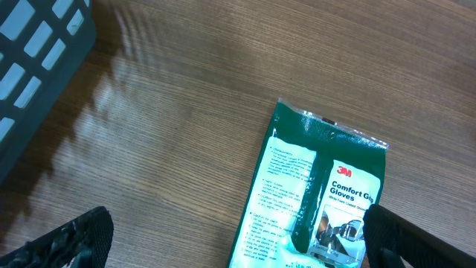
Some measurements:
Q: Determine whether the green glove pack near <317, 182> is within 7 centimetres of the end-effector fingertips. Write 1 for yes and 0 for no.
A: 0
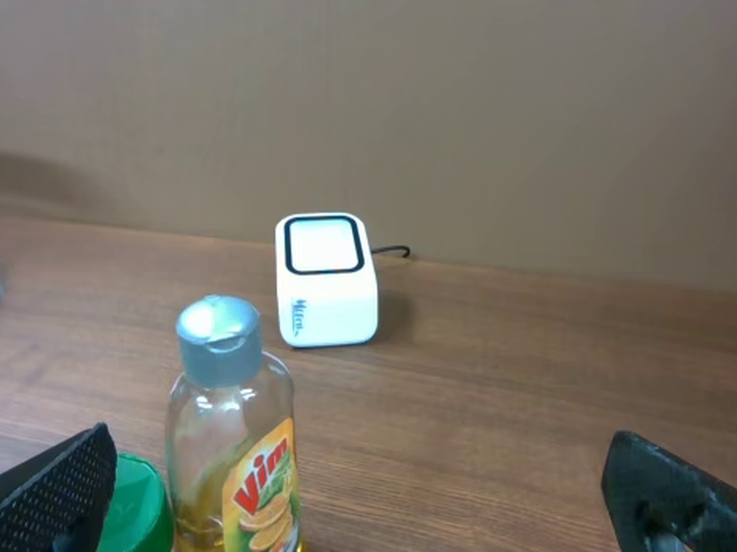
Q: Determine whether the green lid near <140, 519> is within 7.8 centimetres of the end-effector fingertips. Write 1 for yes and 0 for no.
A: 0
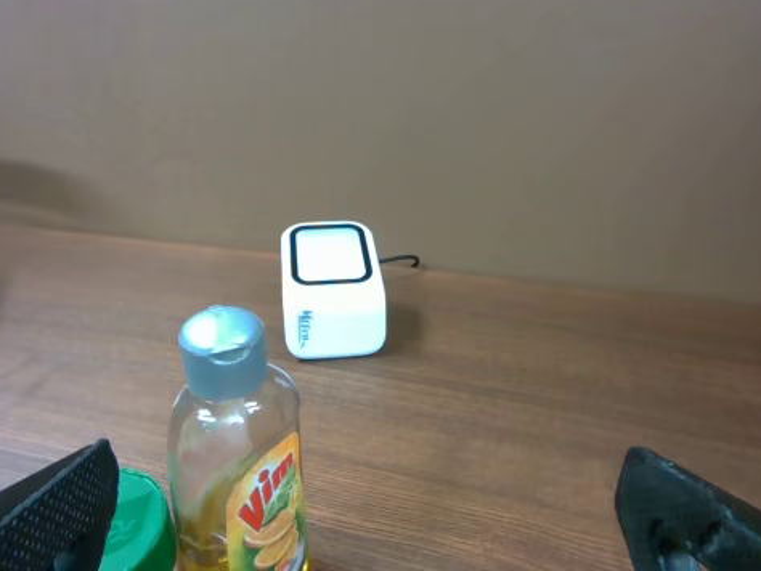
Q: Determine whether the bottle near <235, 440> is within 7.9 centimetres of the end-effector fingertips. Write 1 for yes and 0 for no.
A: 0
